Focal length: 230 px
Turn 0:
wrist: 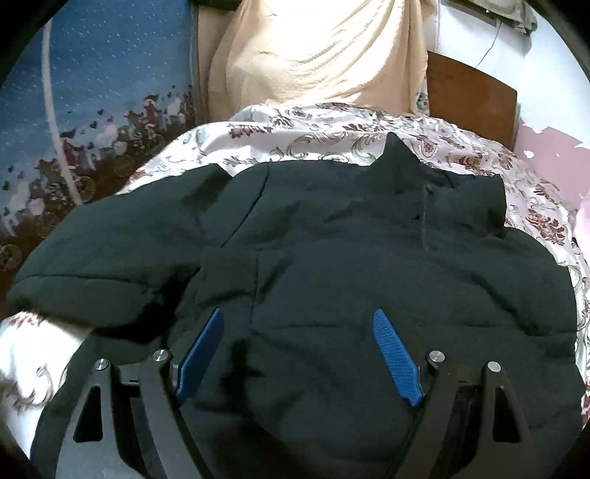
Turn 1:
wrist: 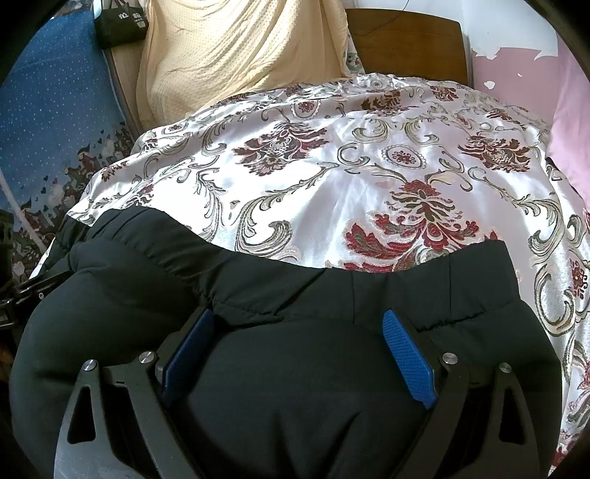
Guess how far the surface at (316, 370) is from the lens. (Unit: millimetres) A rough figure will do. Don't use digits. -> Eighty-one millimetres.
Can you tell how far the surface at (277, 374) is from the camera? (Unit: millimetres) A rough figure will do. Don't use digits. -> Eighty millimetres.
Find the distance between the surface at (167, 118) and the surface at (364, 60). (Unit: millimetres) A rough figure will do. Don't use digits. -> One thousand one hundred nineteen millimetres.
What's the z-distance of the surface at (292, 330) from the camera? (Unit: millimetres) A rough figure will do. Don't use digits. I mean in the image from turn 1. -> One hundred nine millimetres.
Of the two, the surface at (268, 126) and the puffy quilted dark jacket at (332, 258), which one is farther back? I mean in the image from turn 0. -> The surface at (268, 126).
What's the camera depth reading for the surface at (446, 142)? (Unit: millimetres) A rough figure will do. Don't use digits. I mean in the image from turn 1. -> Two hundred eighty-seven millimetres.
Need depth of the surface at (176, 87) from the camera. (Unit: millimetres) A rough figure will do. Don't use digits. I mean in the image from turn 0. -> Seven hundred seventeen millimetres.
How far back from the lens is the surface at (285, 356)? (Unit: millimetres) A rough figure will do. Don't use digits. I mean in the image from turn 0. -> One hundred twenty-five millimetres.
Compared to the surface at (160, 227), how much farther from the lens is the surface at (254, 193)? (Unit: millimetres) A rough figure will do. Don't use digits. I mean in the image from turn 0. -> Fifty-five millimetres.
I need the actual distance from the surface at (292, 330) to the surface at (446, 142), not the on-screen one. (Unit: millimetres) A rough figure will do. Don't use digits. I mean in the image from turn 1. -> Three hundred seventy-nine millimetres.
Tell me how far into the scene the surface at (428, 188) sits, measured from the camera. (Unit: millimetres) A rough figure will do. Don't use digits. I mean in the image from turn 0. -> Two hundred fifty-seven millimetres.
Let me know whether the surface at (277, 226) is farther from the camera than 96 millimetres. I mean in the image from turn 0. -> Yep.
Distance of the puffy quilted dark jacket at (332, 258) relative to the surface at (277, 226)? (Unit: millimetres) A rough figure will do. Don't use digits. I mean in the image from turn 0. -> Fifty-seven millimetres.
